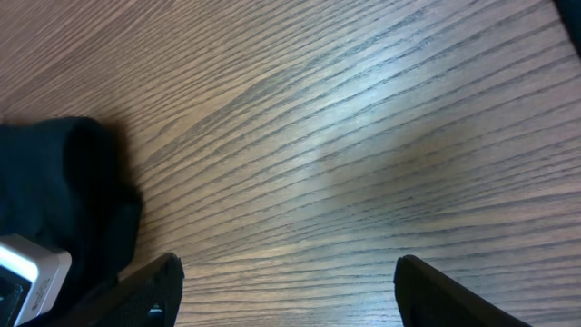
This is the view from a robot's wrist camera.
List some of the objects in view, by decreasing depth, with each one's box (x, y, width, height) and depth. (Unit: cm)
1. black cloth: [0, 117, 142, 195]; 21.5 cm
2. white electronic device: [0, 234, 72, 93]; 16.9 cm

